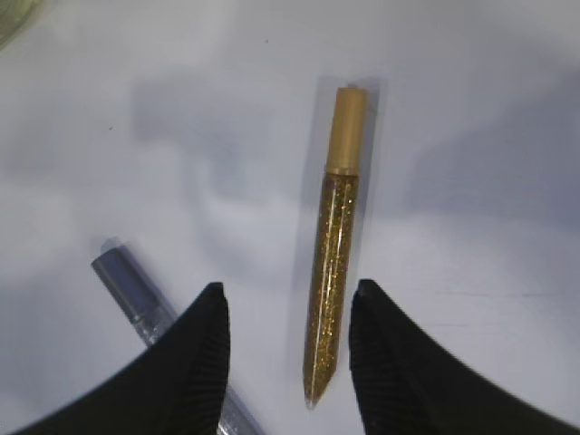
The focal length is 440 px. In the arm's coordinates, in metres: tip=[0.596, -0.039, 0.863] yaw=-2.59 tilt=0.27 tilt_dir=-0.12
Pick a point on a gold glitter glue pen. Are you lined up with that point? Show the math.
Gold glitter glue pen: pixel (333, 248)
Going straight down, the gripper lands at: (315, 229)
Gap right in the picture ≈ 0.007 m
Gap up in the picture ≈ -0.007 m
Picture right, in the arm's axes = (cos(yaw), sin(yaw)) = (cos(-2.59), sin(-2.59)) = (-0.852, -0.524)
Picture up, in the arm's axes = (-sin(yaw), cos(yaw)) = (0.524, -0.852)
Move = gap right × picture right + gap up × picture up = 0.007 × (-0.852, -0.524) + (-0.007) × (0.524, -0.852) = (-0.010, 0.002) m
Goal = tip + move = (0.596, -0.039) + (-0.010, 0.002) = (0.586, -0.037) m
Distance to move = √((-0.010)² + 0.002²) = 0.010 m
Lined up (within 0.02 m)? 0.010 < 0.02, so yes
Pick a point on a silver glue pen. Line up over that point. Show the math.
Silver glue pen: pixel (136, 294)
Going straight down, the gripper lands at: (315, 229)
Gap right in the picture ≈ -0.078 m
Gap up in the picture ≈ -0.034 m
Picture right, in the arm's axes = (cos(yaw), sin(yaw)) = (cos(-2.59), sin(-2.59)) = (-0.852, -0.524)
Picture up, in the arm's axes = (-sin(yaw), cos(yaw)) = (0.524, -0.852)
Move = gap right × picture right + gap up × picture up = -0.078 × (-0.852, -0.524) + (-0.034) × (0.524, -0.852) = (0.049, 0.070) m
Goal = tip + move = (0.596, -0.039) + (0.049, 0.070) = (0.645, 0.031) m
Distance to move = √(0.049² + 0.070²) = 0.085 m
Lined up before the move (within 0.02 m)? 0.085 ≥ 0.02, so no
